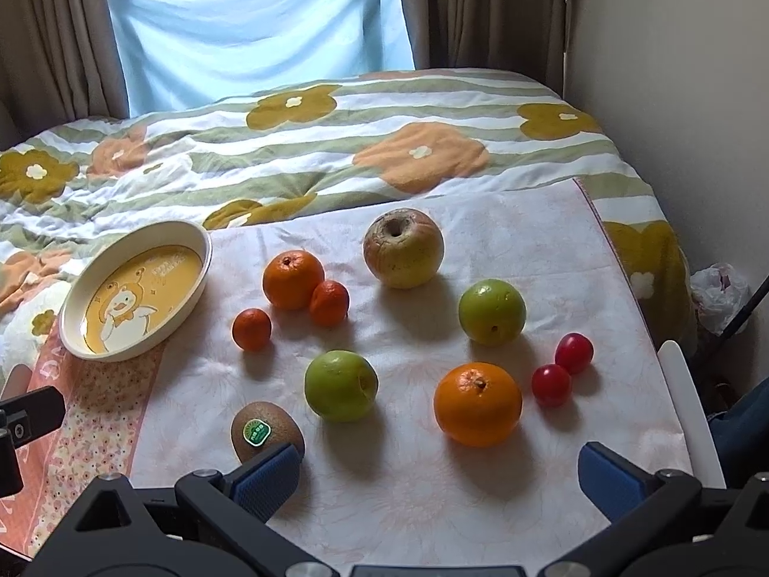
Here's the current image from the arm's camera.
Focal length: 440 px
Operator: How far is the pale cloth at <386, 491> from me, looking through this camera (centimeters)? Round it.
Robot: 29 centimeters.
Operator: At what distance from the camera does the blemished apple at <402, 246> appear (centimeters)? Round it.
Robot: 36 centimeters.
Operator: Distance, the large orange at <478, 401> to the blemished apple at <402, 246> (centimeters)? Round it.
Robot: 15 centimeters.
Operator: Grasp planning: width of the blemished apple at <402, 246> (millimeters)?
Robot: 71 millimeters.
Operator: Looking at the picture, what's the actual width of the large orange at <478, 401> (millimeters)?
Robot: 60 millimeters.
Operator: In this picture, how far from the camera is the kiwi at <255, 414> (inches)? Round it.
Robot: 11 inches.
